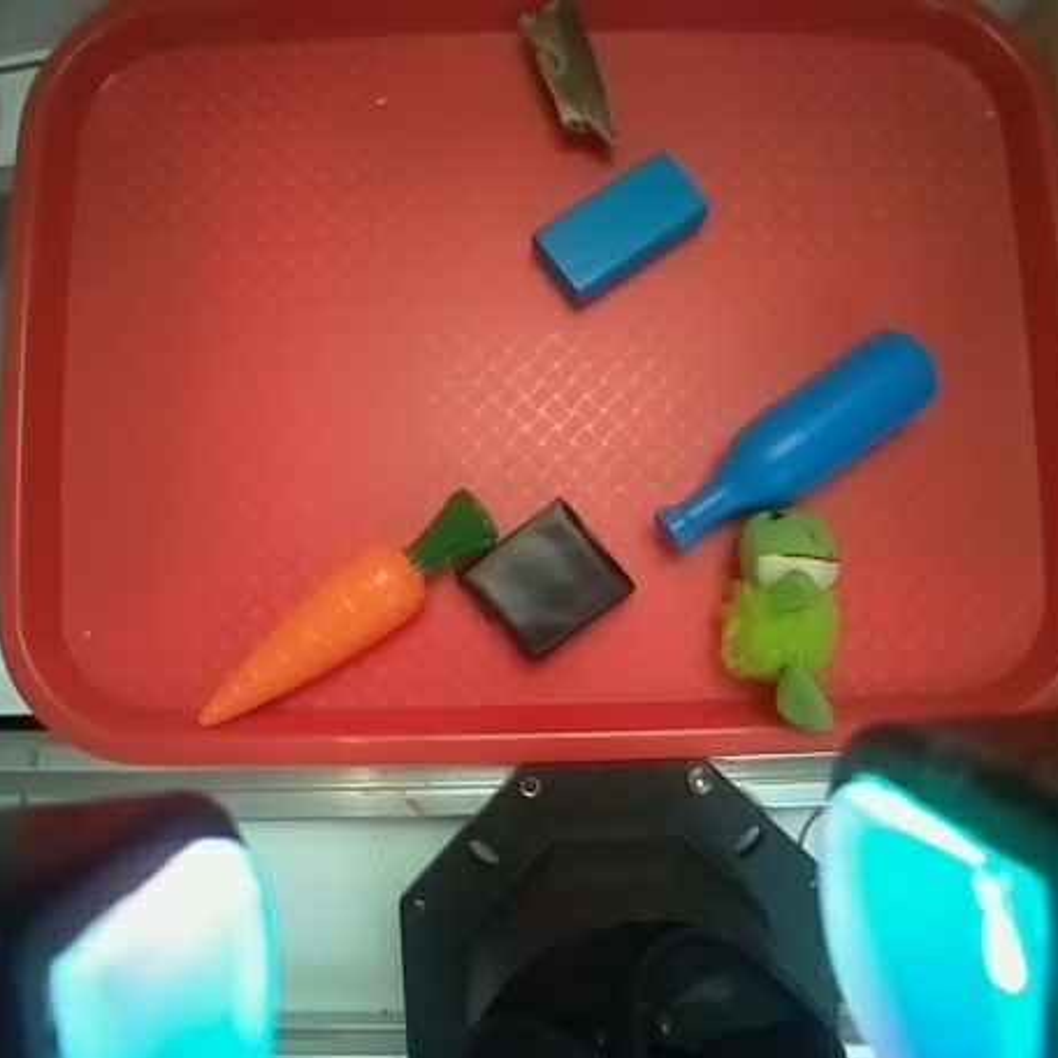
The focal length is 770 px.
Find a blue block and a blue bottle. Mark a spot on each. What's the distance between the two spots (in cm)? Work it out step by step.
Blue block: at (620, 226), depth ≈ 27.9 cm
Blue bottle: at (801, 439), depth ≈ 26.4 cm
Difference across the image ≈ 10.2 cm
Depth difference = 27.9 - 26.4 = 1.5 cm
Straight-line distance = √(difference across the image² + depth difference²) = √(10.2² + 1.5²) = 10.3 cm
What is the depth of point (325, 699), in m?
0.278
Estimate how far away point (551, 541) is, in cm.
26.3
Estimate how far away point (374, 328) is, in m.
0.289
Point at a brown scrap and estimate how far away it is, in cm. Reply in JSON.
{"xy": [571, 70], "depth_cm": 28.4}
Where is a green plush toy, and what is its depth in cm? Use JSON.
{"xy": [783, 609], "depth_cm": 25.0}
